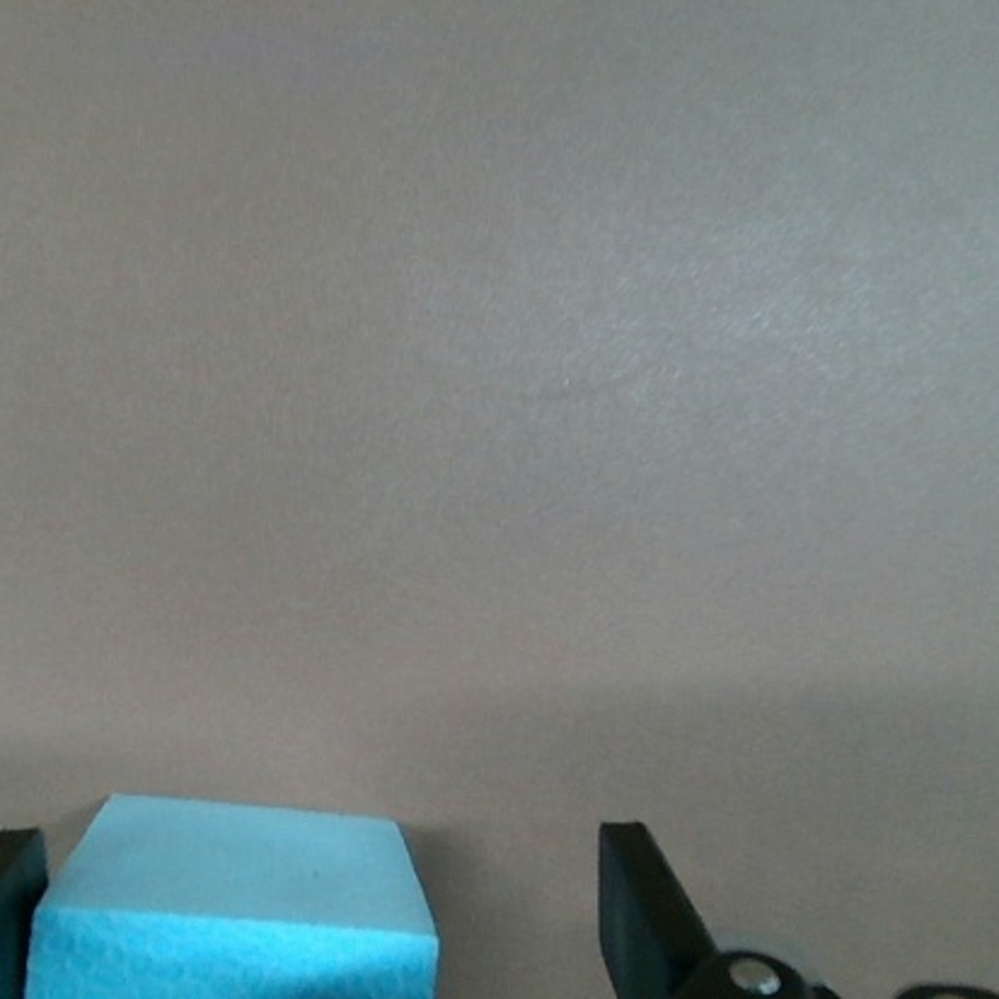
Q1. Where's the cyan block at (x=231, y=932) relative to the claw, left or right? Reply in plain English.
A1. Going by the photo, left.

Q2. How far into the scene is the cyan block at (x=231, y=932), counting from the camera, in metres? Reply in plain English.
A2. That's 0.138 meters.

